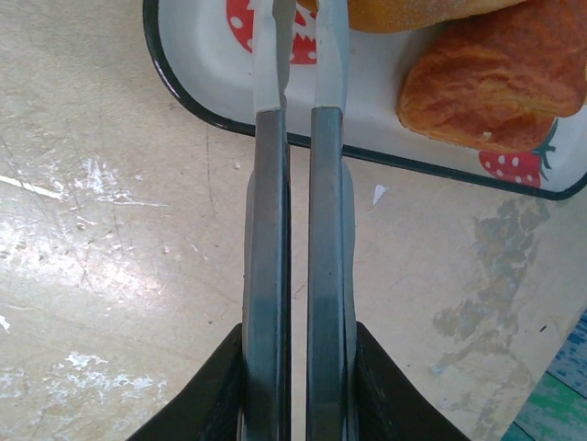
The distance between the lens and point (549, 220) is 32.3 cm.
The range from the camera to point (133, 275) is 19.2 cm.
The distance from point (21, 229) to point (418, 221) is 23.7 cm.
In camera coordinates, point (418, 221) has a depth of 26.1 cm.
